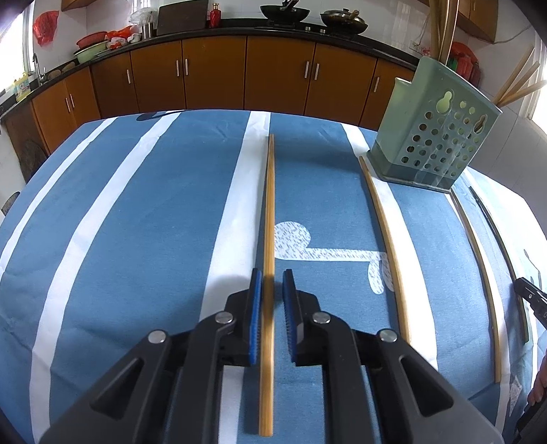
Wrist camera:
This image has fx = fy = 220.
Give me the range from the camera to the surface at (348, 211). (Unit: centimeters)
17.5
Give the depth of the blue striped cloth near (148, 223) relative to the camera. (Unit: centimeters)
14.6
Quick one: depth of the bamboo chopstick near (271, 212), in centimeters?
15.9
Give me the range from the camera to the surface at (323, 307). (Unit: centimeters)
12.1
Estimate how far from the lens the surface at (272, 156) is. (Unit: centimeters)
20.7
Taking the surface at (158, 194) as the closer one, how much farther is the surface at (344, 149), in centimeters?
7.5
